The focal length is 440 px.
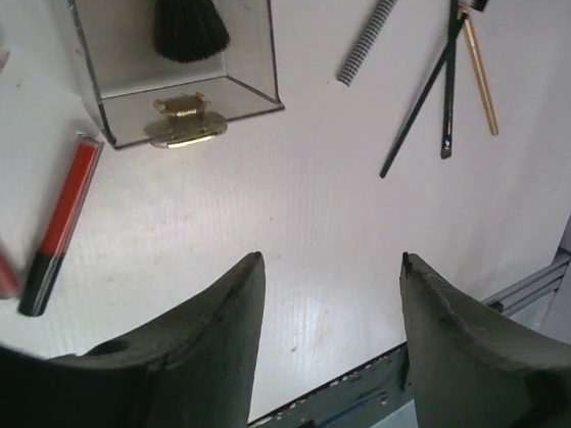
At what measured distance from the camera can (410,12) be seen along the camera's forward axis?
31.3cm

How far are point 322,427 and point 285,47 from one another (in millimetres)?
409

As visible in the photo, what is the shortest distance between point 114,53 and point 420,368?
209 mm

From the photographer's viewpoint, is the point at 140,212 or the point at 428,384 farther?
the point at 140,212

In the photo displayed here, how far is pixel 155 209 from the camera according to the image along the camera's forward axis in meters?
0.279

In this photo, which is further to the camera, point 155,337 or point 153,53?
point 153,53

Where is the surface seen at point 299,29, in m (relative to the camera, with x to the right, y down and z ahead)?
(0.010, -0.116, 0.275)

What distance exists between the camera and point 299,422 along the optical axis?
1.524 feet

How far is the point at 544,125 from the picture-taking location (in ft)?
1.594

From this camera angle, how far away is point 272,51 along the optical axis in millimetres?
273

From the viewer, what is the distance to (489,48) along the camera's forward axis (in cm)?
37.7

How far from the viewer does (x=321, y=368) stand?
1.469 feet

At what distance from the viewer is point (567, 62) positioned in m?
0.456

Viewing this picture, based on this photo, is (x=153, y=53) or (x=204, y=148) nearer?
(x=153, y=53)

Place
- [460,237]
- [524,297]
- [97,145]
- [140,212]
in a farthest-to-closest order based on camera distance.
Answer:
[524,297] → [460,237] → [140,212] → [97,145]

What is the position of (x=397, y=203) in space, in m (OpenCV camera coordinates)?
(0.106, -0.009, 0.401)

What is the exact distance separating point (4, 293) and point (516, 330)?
9.95 inches

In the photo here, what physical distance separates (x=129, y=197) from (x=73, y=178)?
3.5 cm

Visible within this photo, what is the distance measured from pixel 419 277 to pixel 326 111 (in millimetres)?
221

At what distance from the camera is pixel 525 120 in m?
0.458

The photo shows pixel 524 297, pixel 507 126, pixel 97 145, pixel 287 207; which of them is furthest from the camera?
pixel 524 297

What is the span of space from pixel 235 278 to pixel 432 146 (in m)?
0.321

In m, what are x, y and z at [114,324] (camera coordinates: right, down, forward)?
(-0.109, 0.072, 0.300)
